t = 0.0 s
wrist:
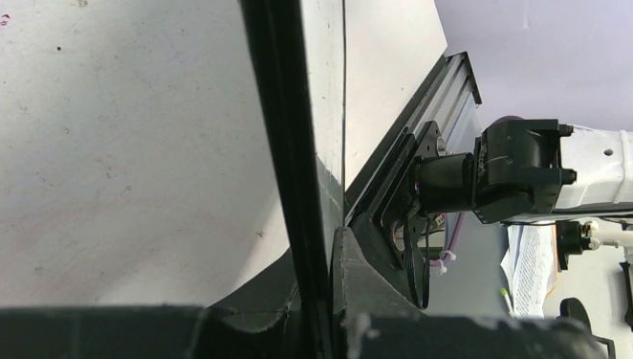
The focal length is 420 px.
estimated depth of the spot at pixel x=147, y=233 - 21.3 cm
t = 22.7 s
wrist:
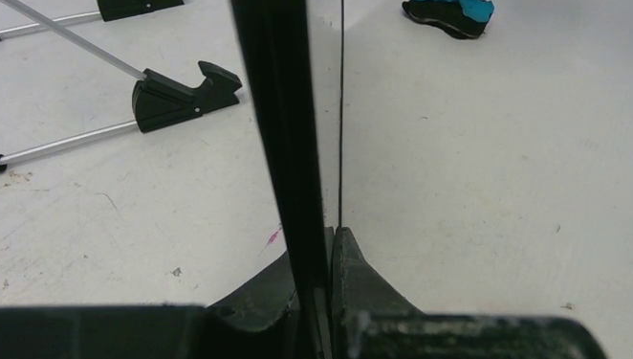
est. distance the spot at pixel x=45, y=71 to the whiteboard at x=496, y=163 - 34.2 cm
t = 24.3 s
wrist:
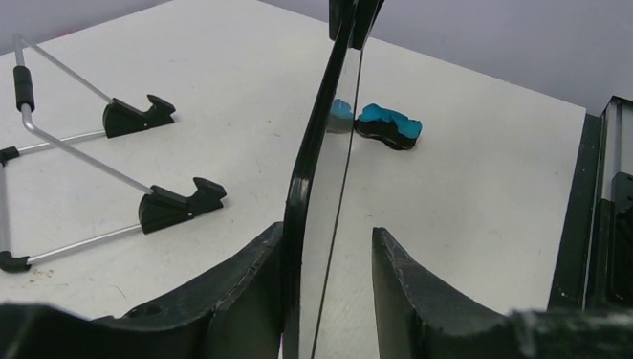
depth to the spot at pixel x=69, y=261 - 33.2 cm
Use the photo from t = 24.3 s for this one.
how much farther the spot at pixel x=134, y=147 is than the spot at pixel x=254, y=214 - 5.9 cm
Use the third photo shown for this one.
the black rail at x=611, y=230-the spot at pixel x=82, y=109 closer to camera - the black rail at x=611, y=230
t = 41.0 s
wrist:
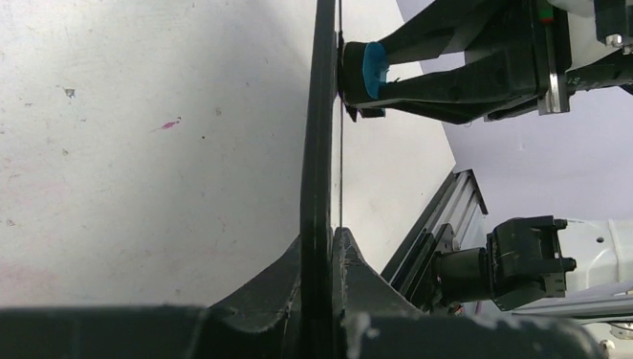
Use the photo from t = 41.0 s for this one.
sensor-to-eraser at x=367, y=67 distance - 24.1 cm
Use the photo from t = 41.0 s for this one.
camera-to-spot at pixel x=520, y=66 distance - 17.9 cm
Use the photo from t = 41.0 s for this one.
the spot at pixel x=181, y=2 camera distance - 28.8 cm
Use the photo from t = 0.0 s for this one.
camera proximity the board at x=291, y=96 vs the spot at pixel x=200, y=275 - the board at x=291, y=96
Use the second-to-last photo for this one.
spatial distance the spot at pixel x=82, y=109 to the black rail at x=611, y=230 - 58.0 cm
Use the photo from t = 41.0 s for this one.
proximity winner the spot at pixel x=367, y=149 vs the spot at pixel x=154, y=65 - the spot at pixel x=154, y=65
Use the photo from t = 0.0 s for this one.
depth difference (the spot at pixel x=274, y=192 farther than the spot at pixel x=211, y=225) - 4.4 cm
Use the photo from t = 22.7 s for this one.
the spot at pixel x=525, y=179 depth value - 26.7 cm
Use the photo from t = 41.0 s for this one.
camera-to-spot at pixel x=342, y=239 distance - 12.7 cm
